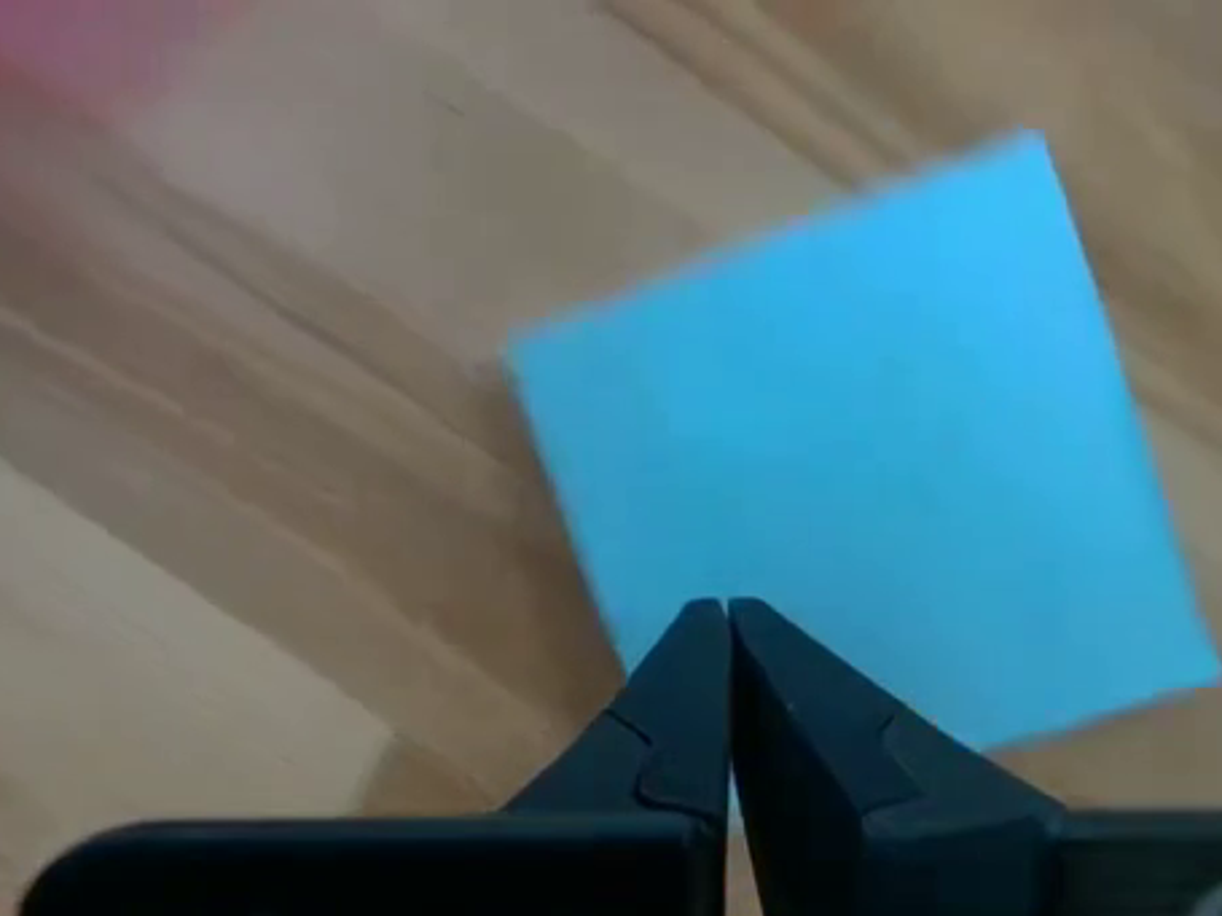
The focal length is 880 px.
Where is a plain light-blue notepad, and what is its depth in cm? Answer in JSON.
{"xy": [836, 428], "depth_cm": 12.2}
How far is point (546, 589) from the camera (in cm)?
13.3
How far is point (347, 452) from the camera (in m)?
0.133
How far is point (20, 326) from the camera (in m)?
0.134
